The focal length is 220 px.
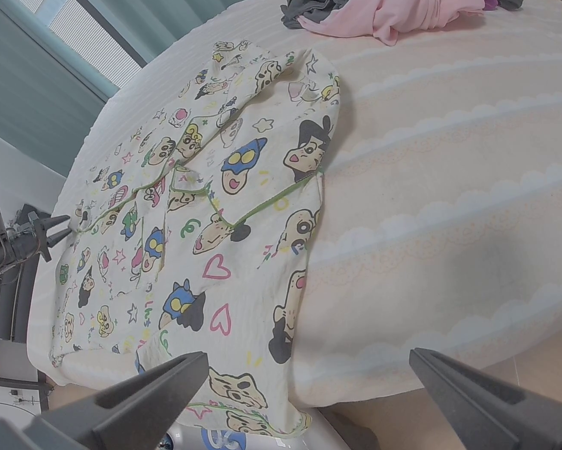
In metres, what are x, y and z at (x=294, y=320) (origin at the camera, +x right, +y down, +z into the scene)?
(0.008, 0.063, 0.141)

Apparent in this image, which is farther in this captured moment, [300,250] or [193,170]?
[193,170]

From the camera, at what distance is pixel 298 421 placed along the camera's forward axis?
0.119 metres

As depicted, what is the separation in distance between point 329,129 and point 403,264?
0.120 meters

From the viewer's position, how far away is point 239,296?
157mm

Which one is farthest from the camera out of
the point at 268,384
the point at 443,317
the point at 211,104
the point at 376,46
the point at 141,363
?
the point at 211,104

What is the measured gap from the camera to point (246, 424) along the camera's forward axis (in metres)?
0.144

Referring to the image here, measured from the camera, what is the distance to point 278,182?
0.180 meters

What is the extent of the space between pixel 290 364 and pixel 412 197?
142mm

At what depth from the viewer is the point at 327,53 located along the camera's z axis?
260 millimetres

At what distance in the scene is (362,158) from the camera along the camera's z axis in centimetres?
17.0

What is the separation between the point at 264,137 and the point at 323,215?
85 mm

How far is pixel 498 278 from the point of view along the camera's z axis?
0.095 metres

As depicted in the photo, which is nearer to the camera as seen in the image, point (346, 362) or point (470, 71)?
point (346, 362)

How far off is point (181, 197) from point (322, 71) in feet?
0.682

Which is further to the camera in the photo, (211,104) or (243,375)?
(211,104)

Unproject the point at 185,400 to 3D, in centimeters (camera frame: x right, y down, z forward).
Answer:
(-3.8, 6.4, 6.6)

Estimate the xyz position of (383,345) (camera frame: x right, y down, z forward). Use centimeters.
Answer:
(6.1, 7.2, 11.3)

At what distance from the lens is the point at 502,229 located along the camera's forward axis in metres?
0.102

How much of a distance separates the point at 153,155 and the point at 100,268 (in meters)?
0.189

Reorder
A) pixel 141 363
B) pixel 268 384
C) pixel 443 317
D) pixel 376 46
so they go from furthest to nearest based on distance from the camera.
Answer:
pixel 376 46, pixel 141 363, pixel 268 384, pixel 443 317

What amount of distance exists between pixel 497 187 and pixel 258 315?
0.630 feet

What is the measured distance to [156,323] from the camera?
7.08 inches
